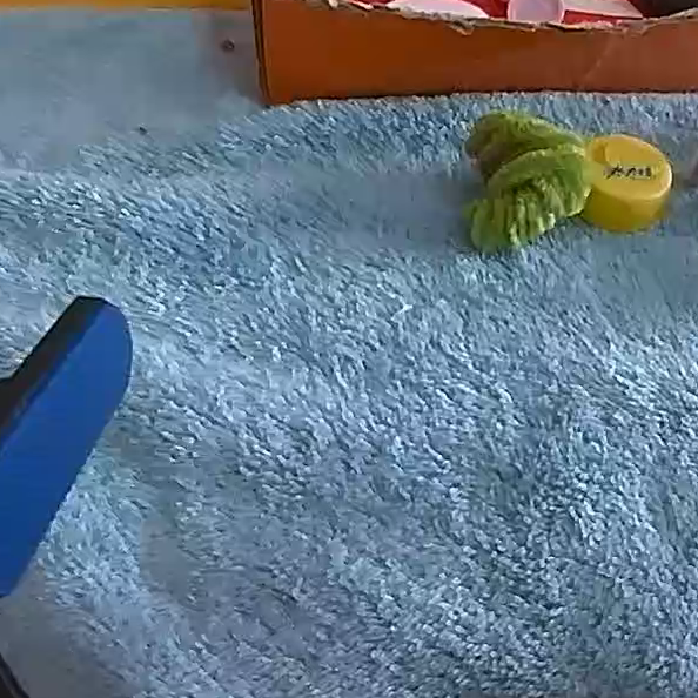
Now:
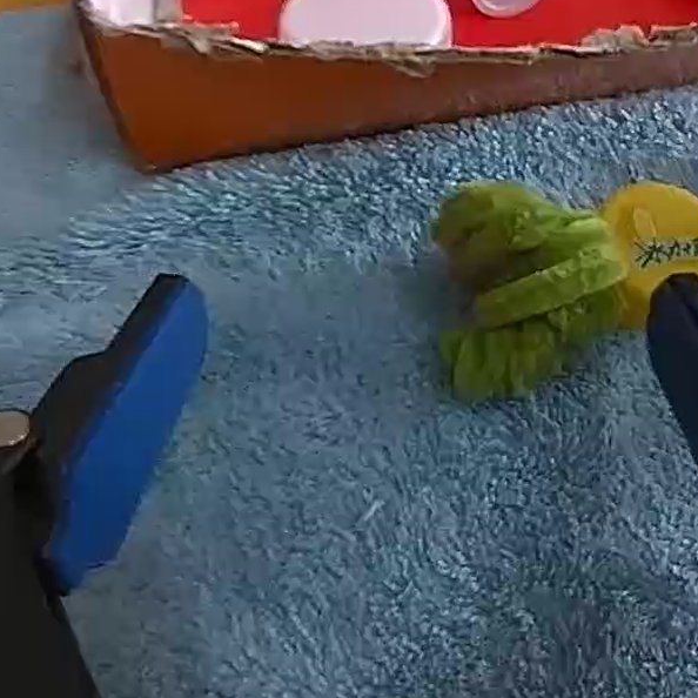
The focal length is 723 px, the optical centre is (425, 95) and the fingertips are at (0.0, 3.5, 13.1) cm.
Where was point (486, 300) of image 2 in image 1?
[495, 176]
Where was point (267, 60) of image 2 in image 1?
[371, 16]
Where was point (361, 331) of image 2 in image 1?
[412, 207]
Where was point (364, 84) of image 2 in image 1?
[430, 45]
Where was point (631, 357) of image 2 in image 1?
[599, 245]
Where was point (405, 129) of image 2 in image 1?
[455, 92]
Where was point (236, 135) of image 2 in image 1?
[341, 81]
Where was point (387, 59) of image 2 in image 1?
[445, 20]
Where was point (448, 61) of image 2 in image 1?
[483, 25]
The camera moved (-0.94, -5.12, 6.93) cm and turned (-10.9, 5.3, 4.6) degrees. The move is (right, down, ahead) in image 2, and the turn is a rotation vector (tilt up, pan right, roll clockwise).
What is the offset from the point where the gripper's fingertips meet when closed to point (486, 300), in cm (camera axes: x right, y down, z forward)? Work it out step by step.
In image 1: (495, 176)
Lens distortion: small
Corrected for the turn = (495, 176) rotated by (10.9, -5.3, -4.6) degrees = (428, 35)
Parallax in y = 35 - 300 = -265 px
Pixels from centre = 35 - 95 = -60 px
Depth = (focal length * move down - pixels from centre * move ahead) / parallax = (723 * (-5.12) - (-60) * 6.93) / (-265) = (-3701.76 - (-415.8)) / (-265) = -3285.96 / (-265) = 12.4 cm
Right of the camera = (x - centre x) * depth / focal length = (486 - 425) * 12.4 / 723 = 1.0 cm
Down from the camera = (y - centre y) * depth / focal length = (300 - 95) * 12.4 / 723 = 3.5 cm
Offset = (right, down, depth) - fingertips = (1.0, 3.5, 12.4) - (0.0, 3.5, 13.1) = (1.0, 0.0, -0.7) cm
Would closing now pinch that exact spot? yes
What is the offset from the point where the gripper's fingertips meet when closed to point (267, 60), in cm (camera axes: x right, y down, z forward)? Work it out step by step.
In image 1: (371, 16)
Lens distortion: small
Corrected for the turn = (371, 16) rotated by (10.9, -5.3, -4.6) degrees = (287, -122)
Parallax in y = -122 - 60 = -182 px
Pixels from centre = -122 - 95 = -217 px
Depth = (focal length * move down - pixels from centre * move ahead) / parallax = (723 * (-5.12) - (-217) * 6.93) / (-182) = (-3701.76 - (-1503.81)) / (-182) = -2197.95 / (-182) = 12.1 cm
Right of the camera = (x - centre x) * depth / focal length = (267 - 425) * 12.1 / 723 = -2.6 cm
Down from the camera = (y - centre y) * depth / focal length = (60 - 95) * 12.1 / 723 = -0.6 cm
Offset = (right, down, depth) - fingertips = (-2.6, -0.6, 12.1) - (0.0, 3.5, 13.1) = (-2.6, -4.1, -1.0) cm
Would closing now pinch that exact spot? no
